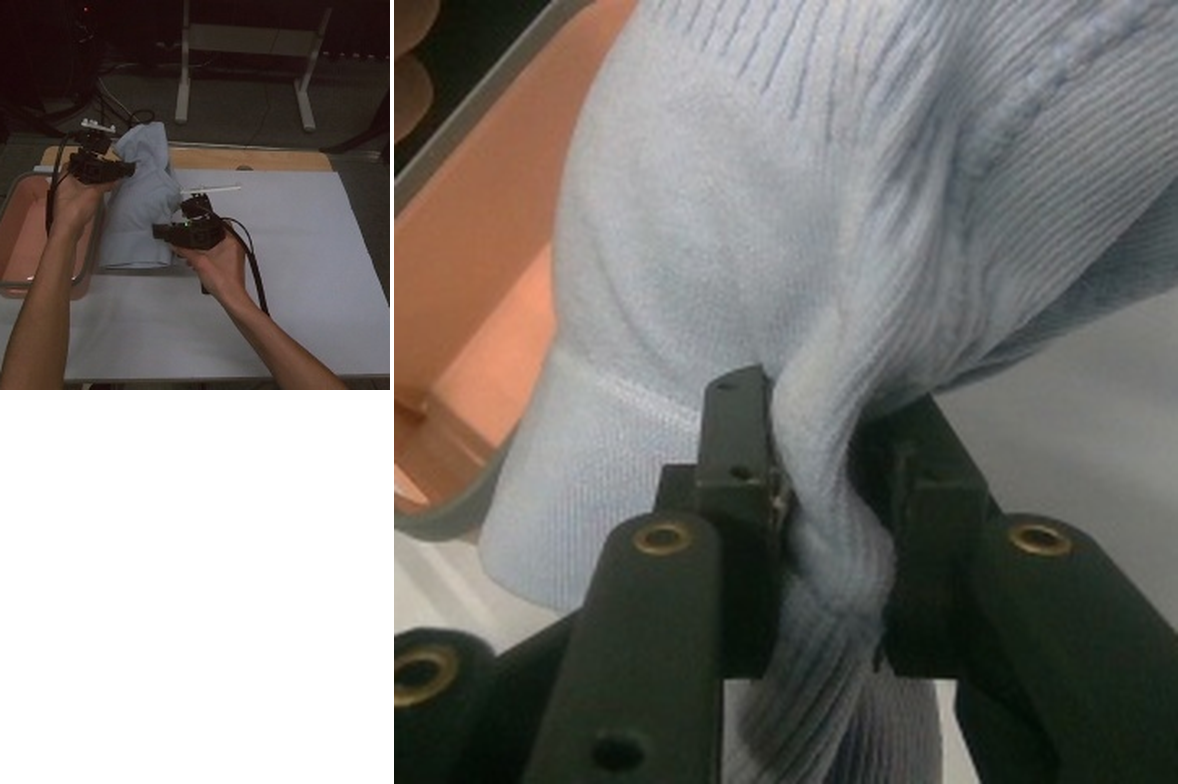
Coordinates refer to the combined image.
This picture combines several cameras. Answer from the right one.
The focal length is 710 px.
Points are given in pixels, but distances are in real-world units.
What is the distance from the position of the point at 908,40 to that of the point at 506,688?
0.252 ft

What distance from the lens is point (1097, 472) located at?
0.782ft

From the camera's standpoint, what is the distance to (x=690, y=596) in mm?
63

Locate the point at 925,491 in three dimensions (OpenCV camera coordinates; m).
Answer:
(0.015, 0.011, 0.078)

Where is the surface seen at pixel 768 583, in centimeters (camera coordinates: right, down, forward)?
(-0.2, 2.1, 7.8)

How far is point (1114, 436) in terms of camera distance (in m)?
0.241

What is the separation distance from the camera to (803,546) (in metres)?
0.083

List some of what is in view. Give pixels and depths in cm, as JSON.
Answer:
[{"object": "knit", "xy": [833, 475], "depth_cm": 8.3}]

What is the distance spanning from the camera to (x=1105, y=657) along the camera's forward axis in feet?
0.187

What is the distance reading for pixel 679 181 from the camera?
9.9 centimetres

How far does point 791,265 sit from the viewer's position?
0.094 metres

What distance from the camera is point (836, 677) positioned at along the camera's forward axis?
0.265 feet

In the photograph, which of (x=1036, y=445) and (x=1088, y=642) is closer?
(x=1088, y=642)

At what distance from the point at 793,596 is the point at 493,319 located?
1.192 feet

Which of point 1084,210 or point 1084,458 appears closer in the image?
point 1084,210

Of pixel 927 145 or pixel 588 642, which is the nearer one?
pixel 588 642
